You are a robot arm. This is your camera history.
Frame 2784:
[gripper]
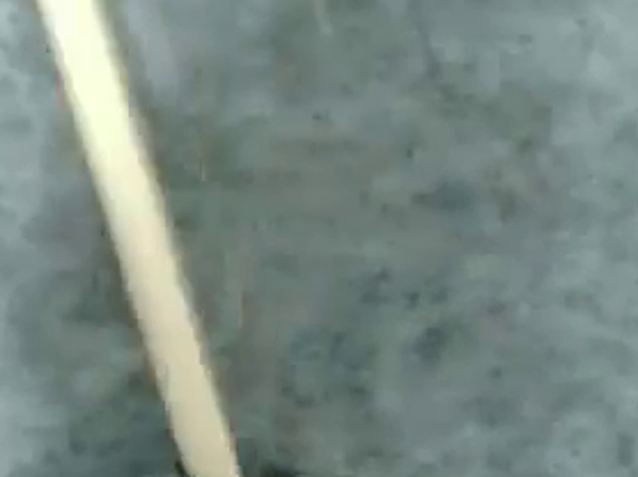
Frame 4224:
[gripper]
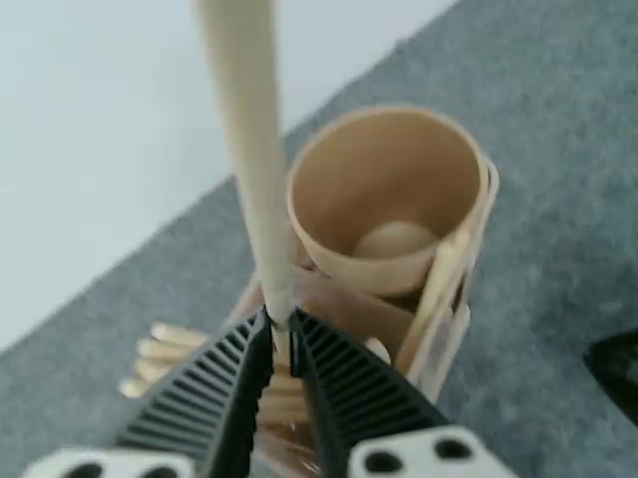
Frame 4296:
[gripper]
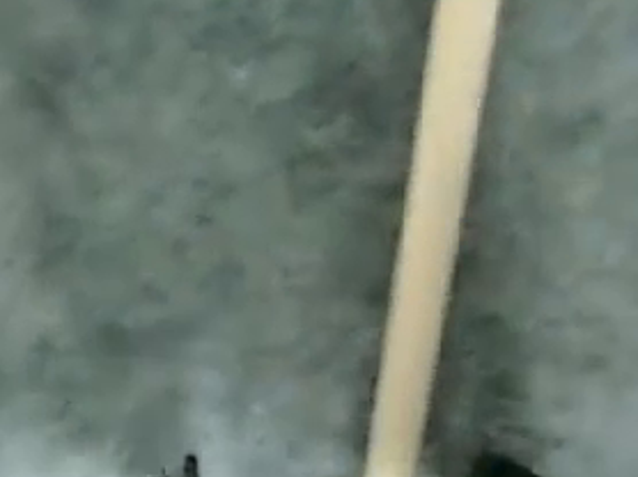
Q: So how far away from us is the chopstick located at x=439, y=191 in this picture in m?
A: 0.120 meters
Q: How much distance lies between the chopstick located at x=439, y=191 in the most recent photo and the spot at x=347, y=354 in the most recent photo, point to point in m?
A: 0.024 meters
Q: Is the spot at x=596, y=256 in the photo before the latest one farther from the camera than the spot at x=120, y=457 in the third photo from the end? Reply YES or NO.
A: YES
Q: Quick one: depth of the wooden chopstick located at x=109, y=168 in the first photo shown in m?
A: 0.122 meters
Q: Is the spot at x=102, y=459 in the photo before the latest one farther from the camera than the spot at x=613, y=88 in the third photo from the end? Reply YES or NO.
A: NO
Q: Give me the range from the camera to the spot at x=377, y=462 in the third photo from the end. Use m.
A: 0.131 meters
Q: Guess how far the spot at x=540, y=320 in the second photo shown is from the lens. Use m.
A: 0.324 meters
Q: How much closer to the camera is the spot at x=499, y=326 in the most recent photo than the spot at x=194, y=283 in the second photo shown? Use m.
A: 0.288 meters
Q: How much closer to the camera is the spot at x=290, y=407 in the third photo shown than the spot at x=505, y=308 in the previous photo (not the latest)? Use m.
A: 0.201 meters
